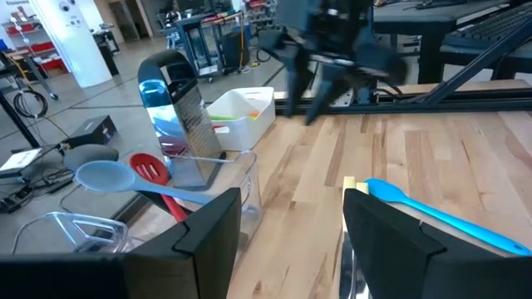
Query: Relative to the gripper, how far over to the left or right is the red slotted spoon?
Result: left: 0.221 meters
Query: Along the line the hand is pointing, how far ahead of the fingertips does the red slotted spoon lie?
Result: roughly 0.334 meters
